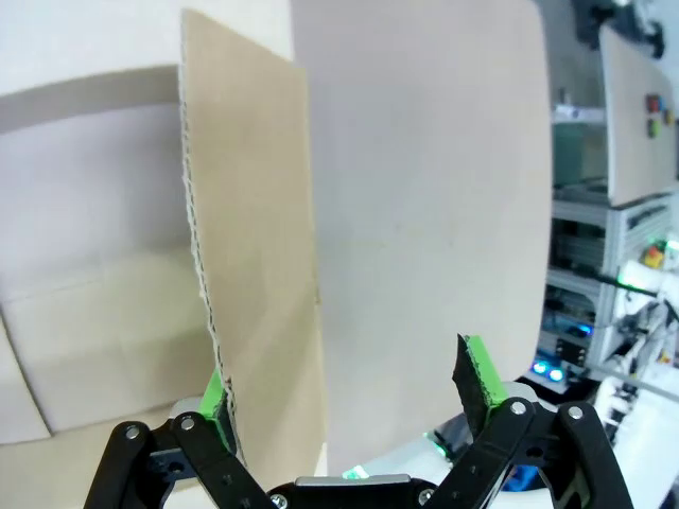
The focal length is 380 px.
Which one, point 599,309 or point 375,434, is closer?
point 375,434

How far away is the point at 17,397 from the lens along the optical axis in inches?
8.66

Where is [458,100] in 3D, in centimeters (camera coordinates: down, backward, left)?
(-18.0, -38.7, -13.1)

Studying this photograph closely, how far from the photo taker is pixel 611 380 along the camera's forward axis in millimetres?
1143

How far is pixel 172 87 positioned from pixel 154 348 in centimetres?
20.2

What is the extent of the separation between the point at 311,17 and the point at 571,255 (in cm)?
154.9

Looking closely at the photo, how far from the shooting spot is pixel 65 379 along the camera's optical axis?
24.6cm

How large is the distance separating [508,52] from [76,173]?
49.3 cm

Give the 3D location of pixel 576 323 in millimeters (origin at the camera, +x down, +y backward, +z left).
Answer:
(252, -1403, -991)

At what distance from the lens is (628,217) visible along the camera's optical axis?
1.060m

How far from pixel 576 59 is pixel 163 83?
2365 mm

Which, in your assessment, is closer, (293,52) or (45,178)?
(45,178)

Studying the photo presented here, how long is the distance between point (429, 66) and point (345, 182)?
16.0cm

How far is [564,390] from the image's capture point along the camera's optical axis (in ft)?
5.271

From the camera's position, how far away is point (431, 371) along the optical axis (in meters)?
0.456

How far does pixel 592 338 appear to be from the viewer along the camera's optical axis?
1.191m

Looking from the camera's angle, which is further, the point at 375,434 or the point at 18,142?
the point at 375,434

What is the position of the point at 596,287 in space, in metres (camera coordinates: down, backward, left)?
(0.084, -1.154, -0.903)

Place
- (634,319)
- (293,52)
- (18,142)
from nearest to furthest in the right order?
(18,142), (293,52), (634,319)

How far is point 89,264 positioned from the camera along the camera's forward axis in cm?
24.3

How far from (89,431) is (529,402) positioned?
0.329m

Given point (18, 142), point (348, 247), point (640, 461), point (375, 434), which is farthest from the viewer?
point (640, 461)

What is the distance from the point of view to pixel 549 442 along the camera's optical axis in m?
0.087
